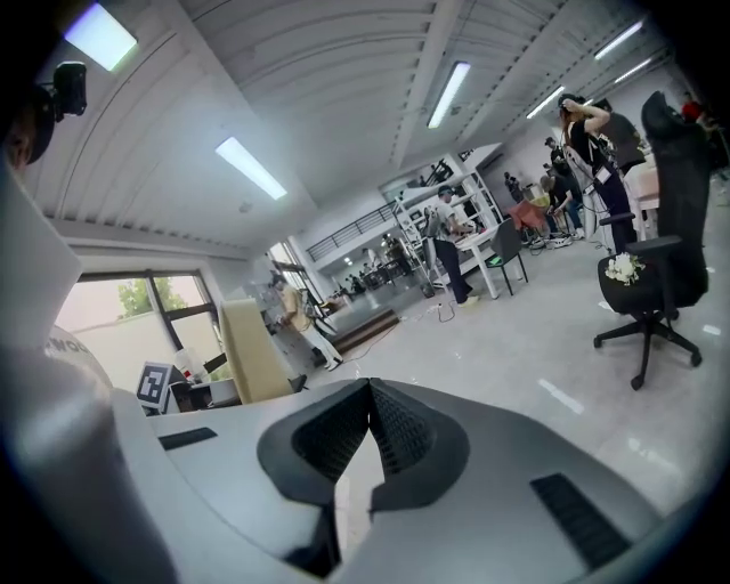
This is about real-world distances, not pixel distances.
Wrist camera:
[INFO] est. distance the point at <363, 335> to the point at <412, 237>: 2.04 meters.
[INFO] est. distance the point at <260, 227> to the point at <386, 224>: 3.08 meters.
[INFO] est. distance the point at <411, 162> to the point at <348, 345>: 3.87 meters.
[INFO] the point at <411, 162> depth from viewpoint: 3.08 meters.
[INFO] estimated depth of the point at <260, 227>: 2.85 meters.
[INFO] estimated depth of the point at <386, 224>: 4.52 meters.
